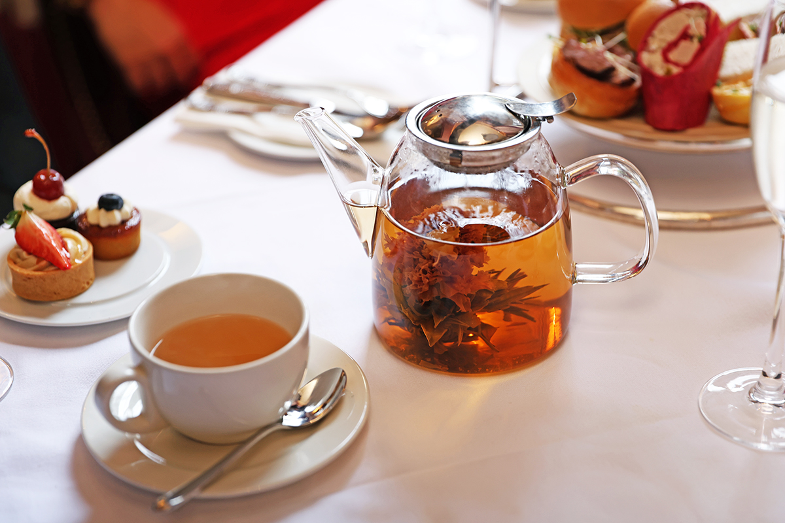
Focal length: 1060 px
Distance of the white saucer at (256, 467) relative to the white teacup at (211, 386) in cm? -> 5.2
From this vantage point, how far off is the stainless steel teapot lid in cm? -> 57.3
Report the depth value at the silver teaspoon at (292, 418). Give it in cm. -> 56.5
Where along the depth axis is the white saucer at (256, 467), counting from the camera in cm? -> 54.2
